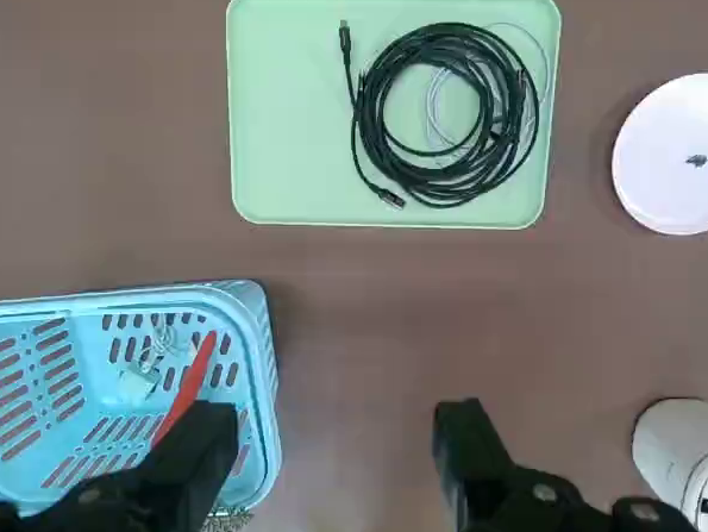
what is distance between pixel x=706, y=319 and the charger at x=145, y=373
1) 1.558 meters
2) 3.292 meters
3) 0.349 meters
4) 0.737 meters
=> 4) 0.737 meters
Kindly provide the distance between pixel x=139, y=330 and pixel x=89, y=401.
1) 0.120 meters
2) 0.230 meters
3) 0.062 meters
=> 1) 0.120 meters
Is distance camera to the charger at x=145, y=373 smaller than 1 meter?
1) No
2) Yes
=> 2) Yes
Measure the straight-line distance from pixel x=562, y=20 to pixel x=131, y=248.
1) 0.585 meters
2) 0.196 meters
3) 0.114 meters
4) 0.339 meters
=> 1) 0.585 meters
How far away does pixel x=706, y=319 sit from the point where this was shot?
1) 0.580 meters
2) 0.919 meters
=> 1) 0.580 meters
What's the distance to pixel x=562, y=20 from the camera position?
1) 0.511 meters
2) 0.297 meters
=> 1) 0.511 meters
